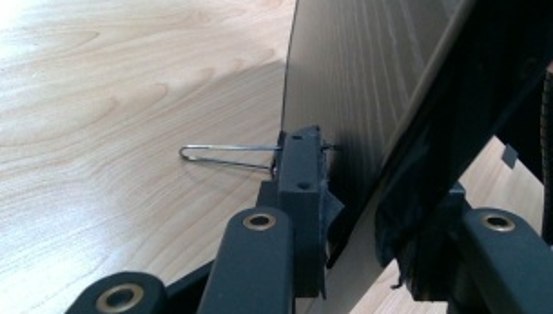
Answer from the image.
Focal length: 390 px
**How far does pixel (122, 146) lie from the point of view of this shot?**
10.7 inches or so.

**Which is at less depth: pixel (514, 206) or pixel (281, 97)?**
That's pixel (281, 97).

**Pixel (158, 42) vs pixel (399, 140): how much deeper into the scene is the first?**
10.8 inches behind.

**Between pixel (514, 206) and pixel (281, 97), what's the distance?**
Best guess: 12.0 inches.

